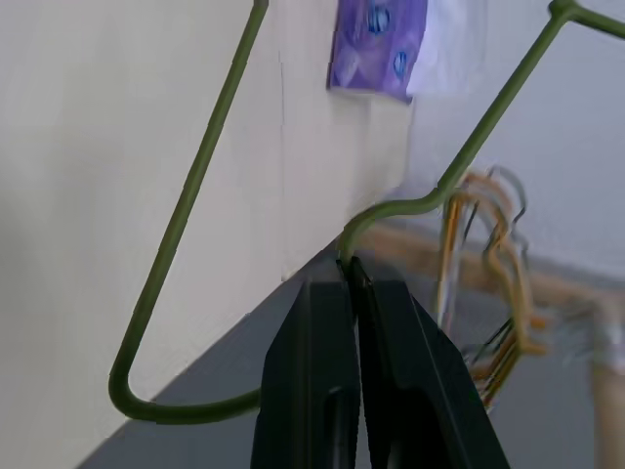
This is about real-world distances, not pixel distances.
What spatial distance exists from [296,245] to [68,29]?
0.899 ft

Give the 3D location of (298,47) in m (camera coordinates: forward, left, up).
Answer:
(0.307, 0.009, 0.150)

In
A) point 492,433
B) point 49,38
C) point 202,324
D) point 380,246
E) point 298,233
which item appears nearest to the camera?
point 492,433

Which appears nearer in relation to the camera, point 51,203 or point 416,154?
point 51,203

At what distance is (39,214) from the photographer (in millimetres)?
160

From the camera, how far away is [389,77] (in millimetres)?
345

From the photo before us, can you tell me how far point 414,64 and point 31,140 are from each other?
31.7 cm

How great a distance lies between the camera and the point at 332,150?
1.362 feet

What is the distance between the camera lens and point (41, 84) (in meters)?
0.148

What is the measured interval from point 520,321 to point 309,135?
0.289 m

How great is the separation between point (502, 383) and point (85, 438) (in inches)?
14.99

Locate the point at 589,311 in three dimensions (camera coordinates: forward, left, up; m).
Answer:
(0.401, -0.294, -0.080)

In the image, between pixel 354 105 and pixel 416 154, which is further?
pixel 416 154

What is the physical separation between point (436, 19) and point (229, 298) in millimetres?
314

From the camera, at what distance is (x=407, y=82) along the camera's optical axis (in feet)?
1.204

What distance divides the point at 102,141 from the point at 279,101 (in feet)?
0.519

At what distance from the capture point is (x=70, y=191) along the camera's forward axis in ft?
0.556

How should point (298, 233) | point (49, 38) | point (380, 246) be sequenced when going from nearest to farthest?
point (49, 38), point (298, 233), point (380, 246)

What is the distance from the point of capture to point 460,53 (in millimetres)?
374

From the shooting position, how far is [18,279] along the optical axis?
15.9 cm

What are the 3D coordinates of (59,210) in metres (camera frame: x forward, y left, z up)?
(0.167, 0.109, 0.011)

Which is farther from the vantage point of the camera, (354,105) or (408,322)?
(354,105)

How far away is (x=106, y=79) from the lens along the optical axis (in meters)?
0.172
